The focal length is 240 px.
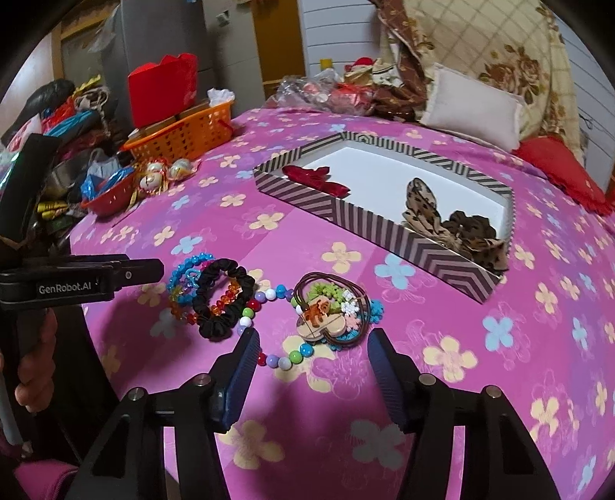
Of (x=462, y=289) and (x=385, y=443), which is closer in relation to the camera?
(x=385, y=443)

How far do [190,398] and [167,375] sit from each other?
0.435ft

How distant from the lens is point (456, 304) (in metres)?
0.18

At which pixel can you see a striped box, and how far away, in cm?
(369,219), 21.5 cm

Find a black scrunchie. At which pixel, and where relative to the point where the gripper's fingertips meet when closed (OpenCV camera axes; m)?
(221,297), offset (-0.078, -0.015, 0.069)

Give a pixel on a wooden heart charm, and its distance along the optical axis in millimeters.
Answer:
(323,318), 163 millimeters

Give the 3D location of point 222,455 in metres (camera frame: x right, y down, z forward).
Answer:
(-0.058, 0.122, 0.117)

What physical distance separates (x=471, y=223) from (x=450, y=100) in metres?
0.83

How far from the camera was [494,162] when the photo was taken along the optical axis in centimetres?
37.9

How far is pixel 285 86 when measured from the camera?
0.70 meters

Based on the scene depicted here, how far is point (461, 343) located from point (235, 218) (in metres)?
0.29

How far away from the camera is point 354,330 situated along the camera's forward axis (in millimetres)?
160

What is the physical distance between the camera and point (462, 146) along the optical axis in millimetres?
419

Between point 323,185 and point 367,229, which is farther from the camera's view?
point 323,185

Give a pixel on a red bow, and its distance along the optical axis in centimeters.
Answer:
(319, 179), 30.0 centimeters

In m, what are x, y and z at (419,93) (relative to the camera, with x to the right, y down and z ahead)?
(0.434, -0.710, 0.658)

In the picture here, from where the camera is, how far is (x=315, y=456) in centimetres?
11.6

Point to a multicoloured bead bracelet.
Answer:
(286, 359)

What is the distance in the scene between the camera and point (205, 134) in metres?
0.50

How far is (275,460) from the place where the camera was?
0.377 ft

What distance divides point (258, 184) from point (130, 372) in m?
0.29

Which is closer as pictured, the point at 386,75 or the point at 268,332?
the point at 268,332
